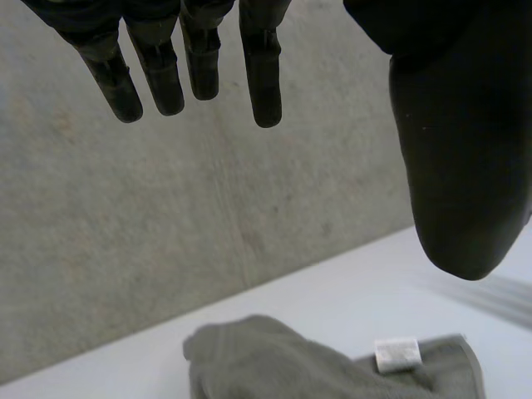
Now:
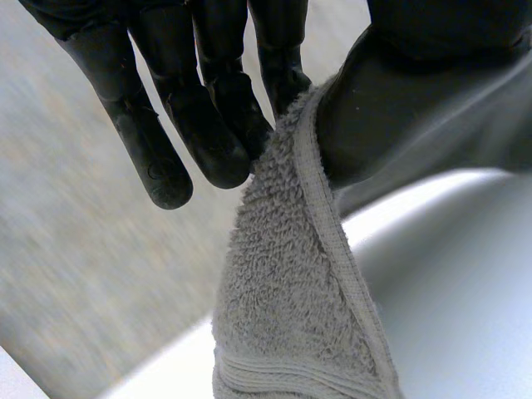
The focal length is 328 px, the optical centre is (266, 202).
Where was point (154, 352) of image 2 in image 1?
[35, 367]
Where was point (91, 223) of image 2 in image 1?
[16, 225]
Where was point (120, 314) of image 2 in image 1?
[14, 320]
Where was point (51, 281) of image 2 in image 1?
out of view
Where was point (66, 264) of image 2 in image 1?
out of view
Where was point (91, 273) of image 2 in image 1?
out of view
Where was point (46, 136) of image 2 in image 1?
out of view
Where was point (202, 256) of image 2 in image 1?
[116, 284]
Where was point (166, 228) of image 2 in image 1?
[89, 249]
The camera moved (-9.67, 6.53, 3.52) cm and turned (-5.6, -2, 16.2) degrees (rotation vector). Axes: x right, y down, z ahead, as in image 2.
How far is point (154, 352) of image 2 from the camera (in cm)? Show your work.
In image 1: (35, 367)
Lens distortion: small
Without the rotation = (35, 367) rotated by (5.6, 2, -16.2) degrees = (109, 377)
Disparity in x = 109 - 154 = -45 px
Pixels from centre = 109 - 266 = -157 px
Depth = (focal length × move right - pixels from centre × move ahead) / disparity = (328 × (-9.67) - (-157) × 3.52) / (-45) = (-3171.76 - (-552.64)) / (-45) = -2619.12 / (-45) = 58.2 cm
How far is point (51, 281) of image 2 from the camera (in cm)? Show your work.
In image 1: out of view, so can't triangulate
Depth by eye ≈ 51.5 cm
